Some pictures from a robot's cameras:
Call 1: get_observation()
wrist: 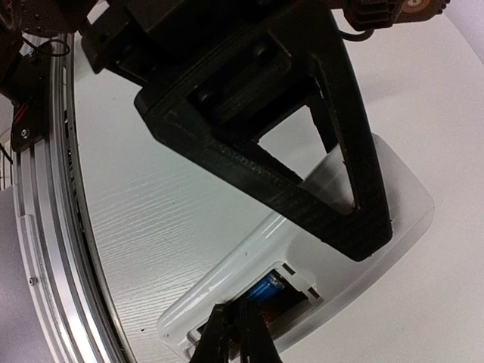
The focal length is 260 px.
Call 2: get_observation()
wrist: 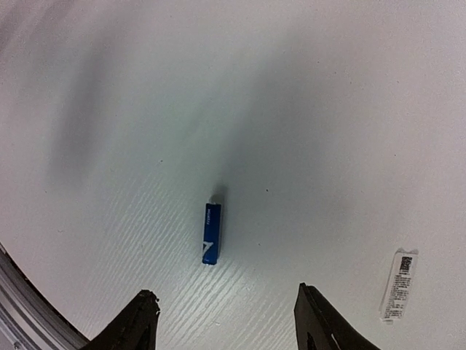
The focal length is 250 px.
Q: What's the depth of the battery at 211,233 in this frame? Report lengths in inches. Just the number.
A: 6.5
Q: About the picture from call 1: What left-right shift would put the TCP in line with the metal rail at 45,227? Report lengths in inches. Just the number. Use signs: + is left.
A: 9.1
